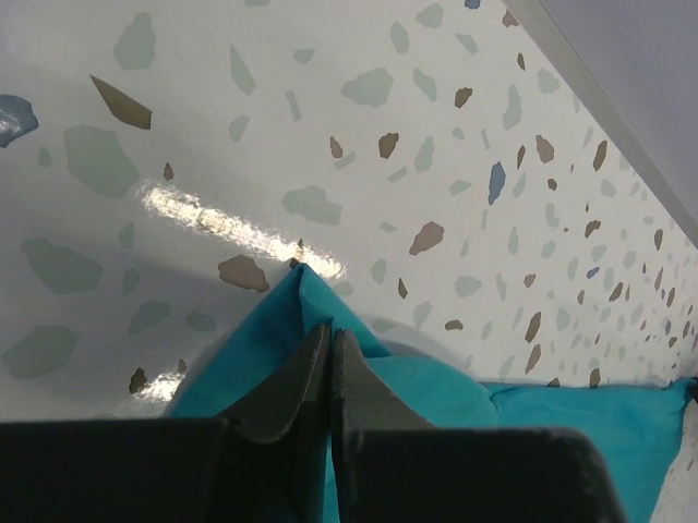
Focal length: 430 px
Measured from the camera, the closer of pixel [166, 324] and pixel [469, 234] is pixel [166, 324].
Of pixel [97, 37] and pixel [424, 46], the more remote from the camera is pixel [424, 46].
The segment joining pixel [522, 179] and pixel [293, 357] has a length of 7.0 inches.
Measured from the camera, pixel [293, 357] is 4.3 inches away.
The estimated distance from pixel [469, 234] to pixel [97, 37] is 6.7 inches.
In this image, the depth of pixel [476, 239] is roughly 8.7 inches.
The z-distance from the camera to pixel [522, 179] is 9.2 inches.
